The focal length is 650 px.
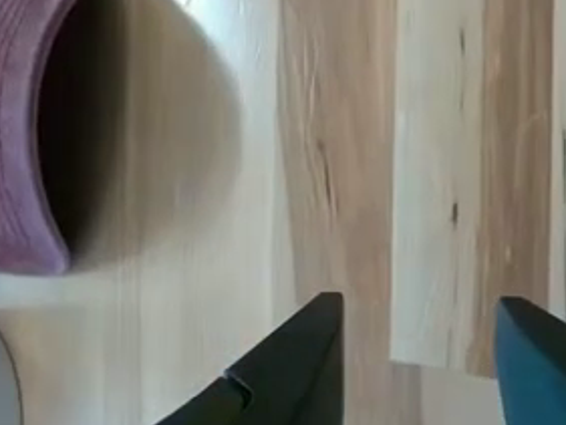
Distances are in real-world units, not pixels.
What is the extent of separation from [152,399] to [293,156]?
0.110 meters

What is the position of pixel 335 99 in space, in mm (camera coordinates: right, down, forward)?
(16, -34, 195)

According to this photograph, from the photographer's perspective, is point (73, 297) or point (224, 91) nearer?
point (224, 91)

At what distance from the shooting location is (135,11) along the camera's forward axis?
10.24 inches

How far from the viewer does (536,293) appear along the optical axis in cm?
15.2

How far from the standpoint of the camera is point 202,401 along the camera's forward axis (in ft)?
0.229

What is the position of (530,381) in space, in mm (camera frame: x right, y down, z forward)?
(33, 23, 84)

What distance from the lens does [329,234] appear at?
195 millimetres

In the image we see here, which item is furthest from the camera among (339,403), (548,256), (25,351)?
(25,351)

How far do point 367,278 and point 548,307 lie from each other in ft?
0.175

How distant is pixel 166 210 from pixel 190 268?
2.5cm

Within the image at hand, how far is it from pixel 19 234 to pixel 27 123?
4.9 cm

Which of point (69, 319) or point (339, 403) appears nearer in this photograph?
point (339, 403)

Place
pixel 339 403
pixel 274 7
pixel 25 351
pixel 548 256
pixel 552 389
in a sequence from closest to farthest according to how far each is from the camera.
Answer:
pixel 552 389
pixel 339 403
pixel 548 256
pixel 274 7
pixel 25 351

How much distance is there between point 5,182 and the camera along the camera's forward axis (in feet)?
0.830

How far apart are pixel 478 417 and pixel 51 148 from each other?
21.9 cm

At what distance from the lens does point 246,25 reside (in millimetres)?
220

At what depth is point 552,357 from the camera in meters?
0.078

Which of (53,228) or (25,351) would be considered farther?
(25,351)

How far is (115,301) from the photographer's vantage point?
0.874 feet

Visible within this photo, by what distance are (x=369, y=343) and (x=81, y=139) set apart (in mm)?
161

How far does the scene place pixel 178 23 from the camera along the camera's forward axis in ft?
0.798

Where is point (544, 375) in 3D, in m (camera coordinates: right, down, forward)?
(0.033, 0.021, 0.079)
